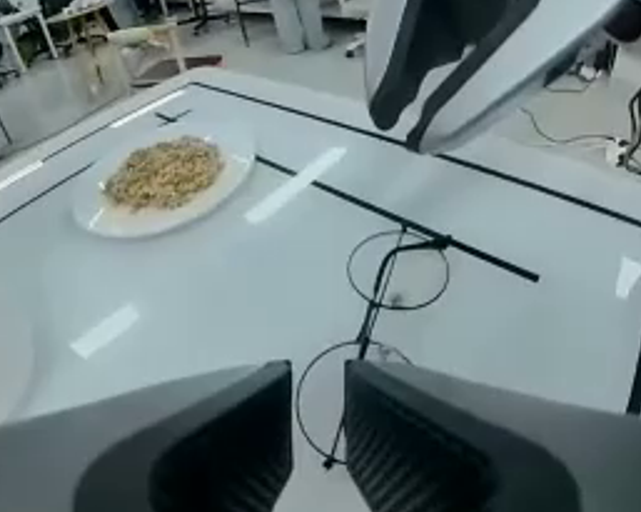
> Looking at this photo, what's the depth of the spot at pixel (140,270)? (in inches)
8.9 inches
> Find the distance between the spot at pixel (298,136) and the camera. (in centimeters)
31.5 centimeters
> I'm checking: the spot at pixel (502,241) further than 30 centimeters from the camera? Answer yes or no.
No
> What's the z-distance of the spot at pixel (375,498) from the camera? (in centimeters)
9.6 centimeters
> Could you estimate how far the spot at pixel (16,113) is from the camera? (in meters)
2.777 meters
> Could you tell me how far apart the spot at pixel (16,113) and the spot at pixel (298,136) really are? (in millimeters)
3947 millimeters
